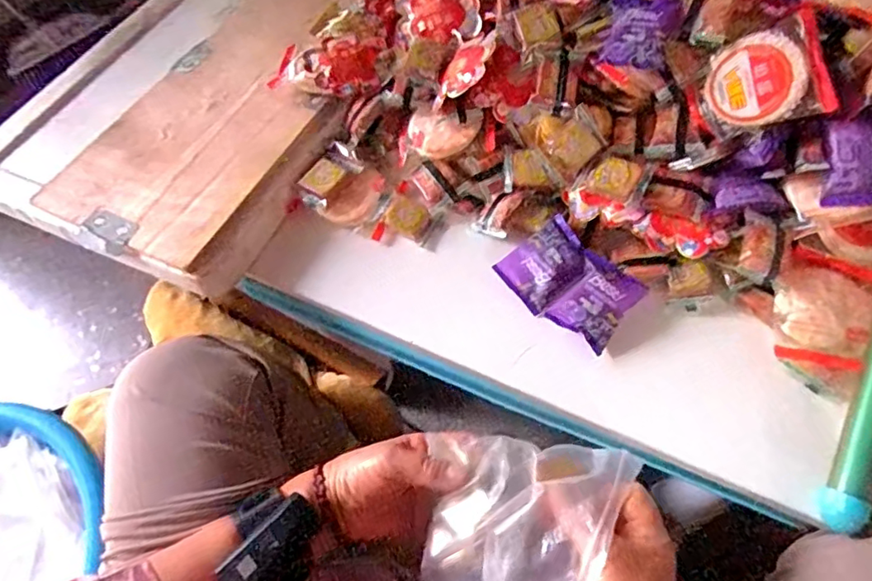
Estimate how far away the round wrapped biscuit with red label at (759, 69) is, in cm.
48.7
